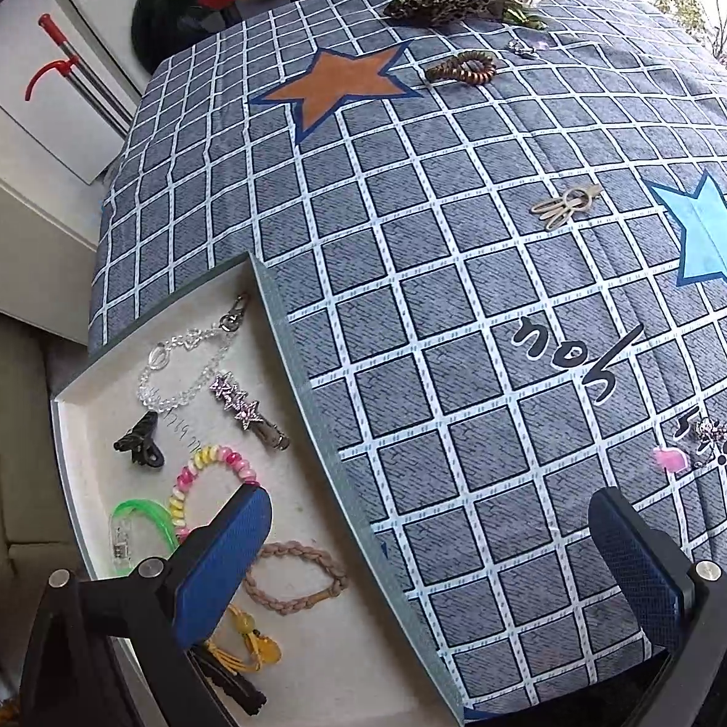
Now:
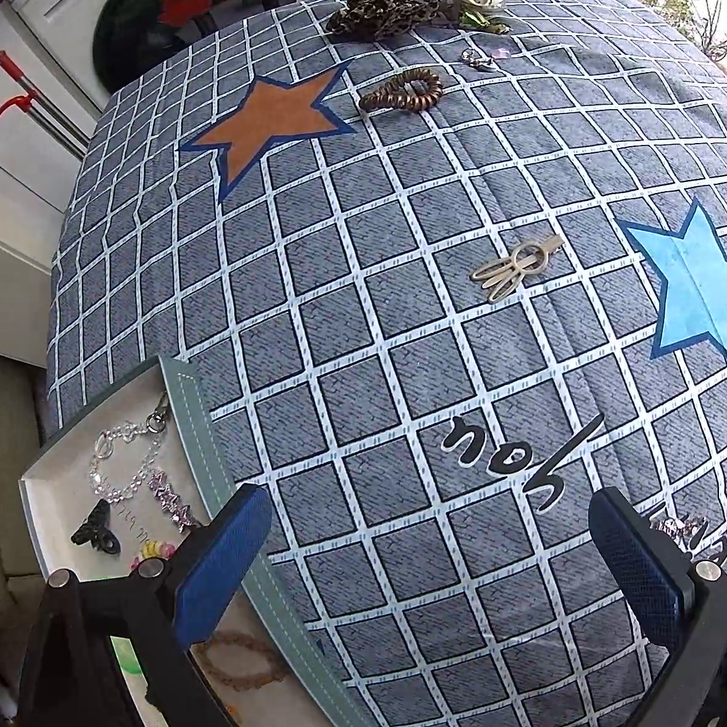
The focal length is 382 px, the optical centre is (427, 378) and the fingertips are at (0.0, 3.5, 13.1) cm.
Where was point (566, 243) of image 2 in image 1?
[604, 192]
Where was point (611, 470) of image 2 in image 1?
[652, 371]
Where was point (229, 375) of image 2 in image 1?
[310, 281]
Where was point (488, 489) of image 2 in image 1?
[553, 380]
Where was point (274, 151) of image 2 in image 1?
[348, 107]
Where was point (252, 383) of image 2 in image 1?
[334, 287]
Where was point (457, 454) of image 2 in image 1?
[525, 348]
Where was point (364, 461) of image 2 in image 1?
[442, 353]
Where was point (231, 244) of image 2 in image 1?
[311, 176]
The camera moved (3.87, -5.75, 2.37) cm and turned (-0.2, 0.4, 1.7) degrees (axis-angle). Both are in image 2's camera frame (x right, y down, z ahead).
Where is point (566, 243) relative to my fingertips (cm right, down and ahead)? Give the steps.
Match in image 1: (604, 192)
Lens distortion: too large to triangulate
Estimated depth ≈ 20.6 cm
Right of the camera ≈ 8.2 cm
Down from the camera ≈ -8.0 cm
From the fingertips = (right, down, depth) − fingertips = (8.2, -8.0, 20.6) − (0.0, 3.5, 13.1) = (8.2, -11.5, 7.5) cm
Between the fingers? no
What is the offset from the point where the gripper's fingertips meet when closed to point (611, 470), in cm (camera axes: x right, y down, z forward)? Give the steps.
Match in image 1: (652, 371)
Lens distortion: too large to triangulate
Estimated depth ≈ 18.2 cm
Right of the camera ≈ 9.7 cm
Down from the camera ≈ 4.9 cm
From the fingertips = (right, down, depth) − fingertips = (9.7, 4.9, 18.2) − (0.0, 3.5, 13.1) = (9.7, 1.4, 5.1) cm
Between the fingers? no
